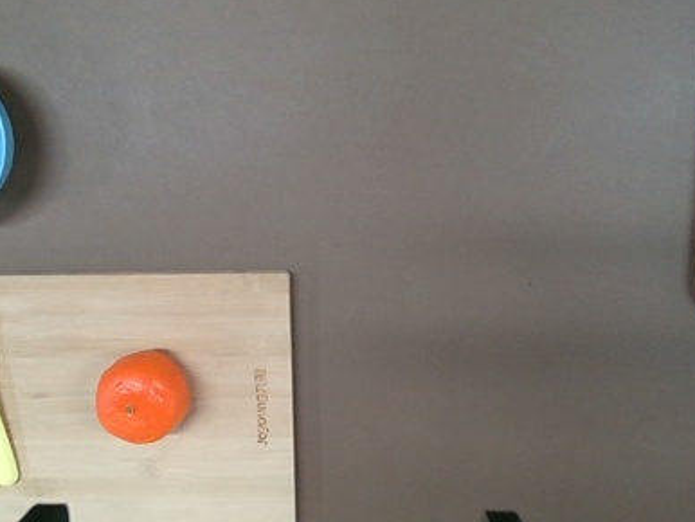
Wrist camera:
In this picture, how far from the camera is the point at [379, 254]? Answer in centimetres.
59.8

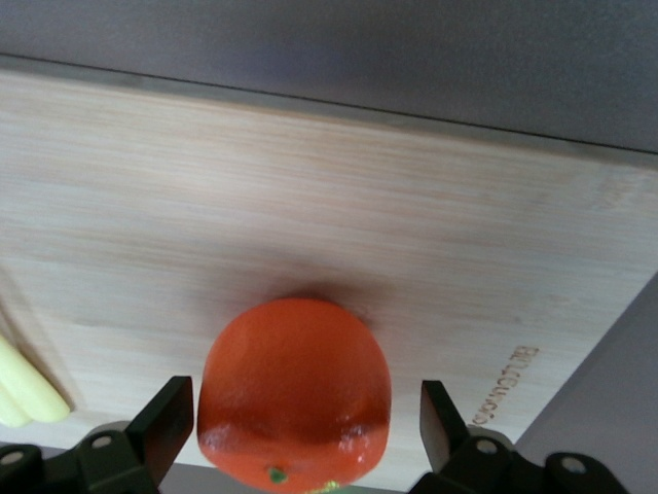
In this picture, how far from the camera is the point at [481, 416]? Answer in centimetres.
20.5

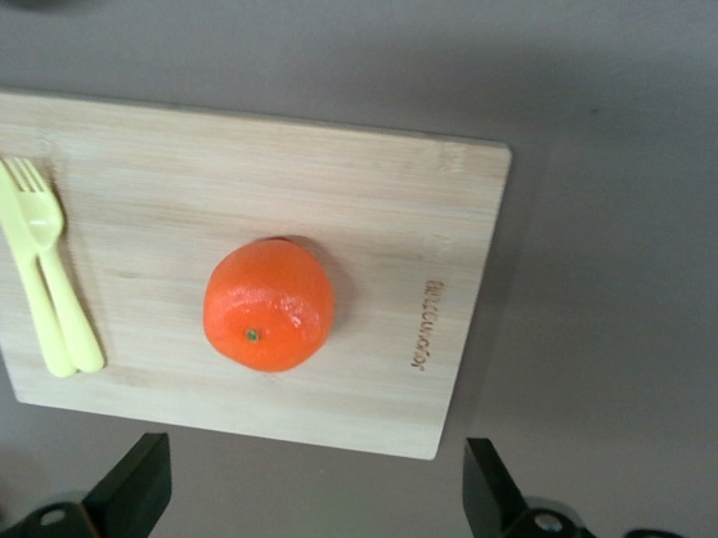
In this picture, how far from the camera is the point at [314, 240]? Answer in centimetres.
29.9

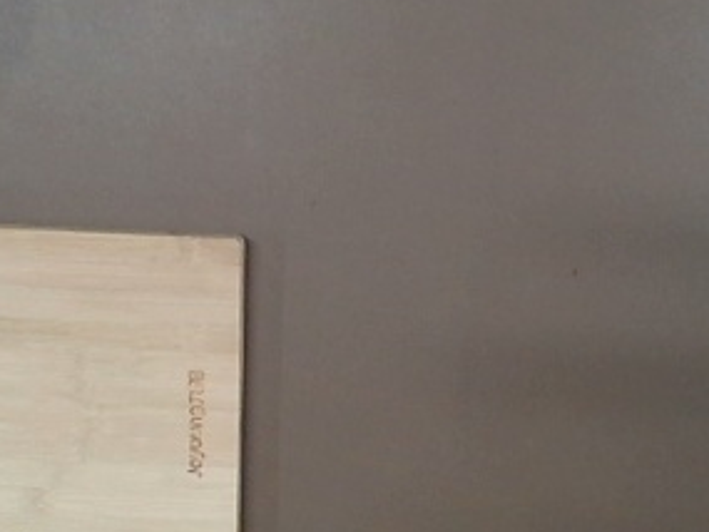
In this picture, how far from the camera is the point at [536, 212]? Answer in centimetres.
59.1

